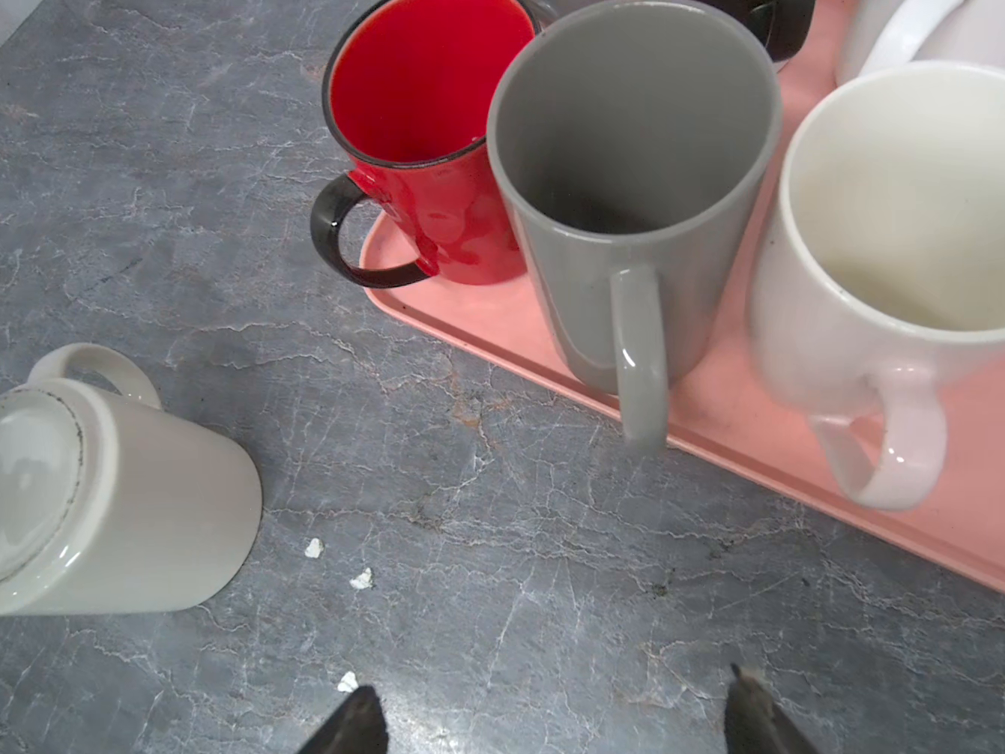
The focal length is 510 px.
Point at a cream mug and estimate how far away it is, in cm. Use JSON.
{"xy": [109, 493], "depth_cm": 18.0}
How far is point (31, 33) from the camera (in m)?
0.396
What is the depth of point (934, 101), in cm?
14.6
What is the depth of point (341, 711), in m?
0.083
